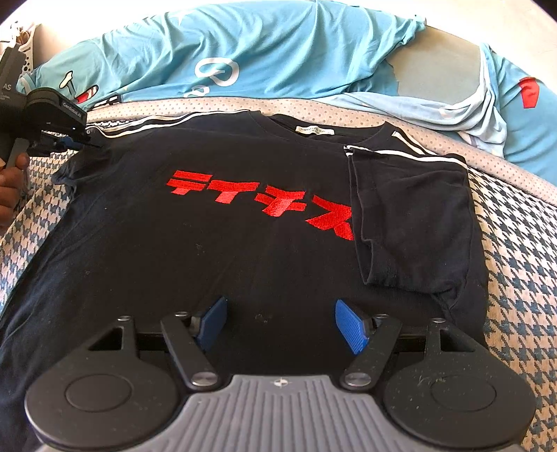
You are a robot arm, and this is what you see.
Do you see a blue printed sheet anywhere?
Yes

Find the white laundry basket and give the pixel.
I can't find the white laundry basket in this picture.

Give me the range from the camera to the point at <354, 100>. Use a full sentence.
The distance between the camera and the point at <354, 100> comes out to 0.289 metres.

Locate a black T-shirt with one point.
<226, 250>

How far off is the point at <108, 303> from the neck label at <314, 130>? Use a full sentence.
The 3D distance between the neck label at <314, 130> and the point at <108, 303> comes to 0.255 metres.

